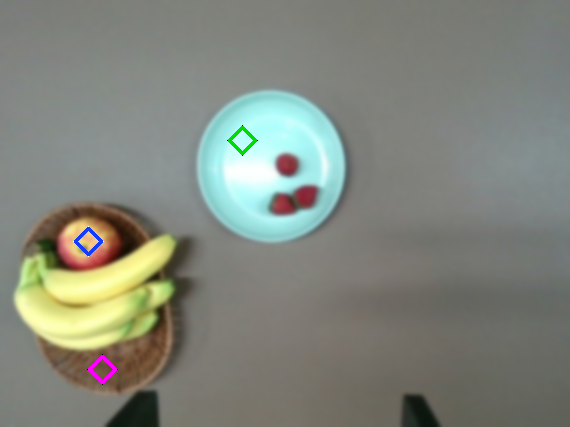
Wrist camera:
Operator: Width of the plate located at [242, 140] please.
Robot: 19.8 cm
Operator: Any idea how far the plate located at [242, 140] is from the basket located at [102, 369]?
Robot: 39.5 cm
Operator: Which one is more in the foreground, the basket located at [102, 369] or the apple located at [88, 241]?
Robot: The apple
